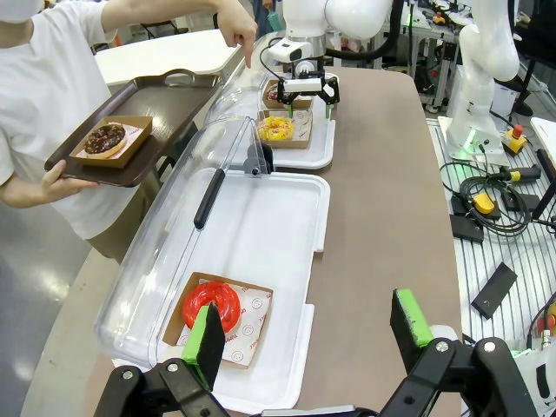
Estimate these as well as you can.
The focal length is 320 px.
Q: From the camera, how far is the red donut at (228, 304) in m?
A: 0.465 m
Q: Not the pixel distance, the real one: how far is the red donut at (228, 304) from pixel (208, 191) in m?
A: 0.185 m
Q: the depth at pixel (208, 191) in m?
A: 0.385 m
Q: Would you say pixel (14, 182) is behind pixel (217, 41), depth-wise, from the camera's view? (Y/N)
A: N
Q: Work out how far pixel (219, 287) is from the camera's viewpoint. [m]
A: 0.482 m
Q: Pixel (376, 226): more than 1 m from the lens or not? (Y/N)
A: N
